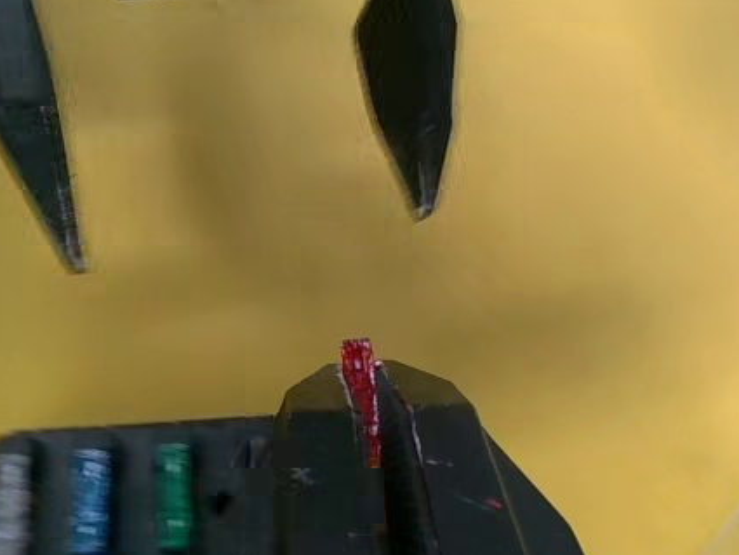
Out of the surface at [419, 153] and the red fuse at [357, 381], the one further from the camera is the surface at [419, 153].
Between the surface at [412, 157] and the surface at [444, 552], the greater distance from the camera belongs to the surface at [412, 157].
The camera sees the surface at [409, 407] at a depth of 7.8cm.
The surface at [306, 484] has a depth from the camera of 6.6cm.
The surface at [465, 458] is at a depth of 7.1cm.
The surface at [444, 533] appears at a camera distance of 6.3cm.
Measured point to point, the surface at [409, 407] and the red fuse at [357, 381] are 1.6cm apart.
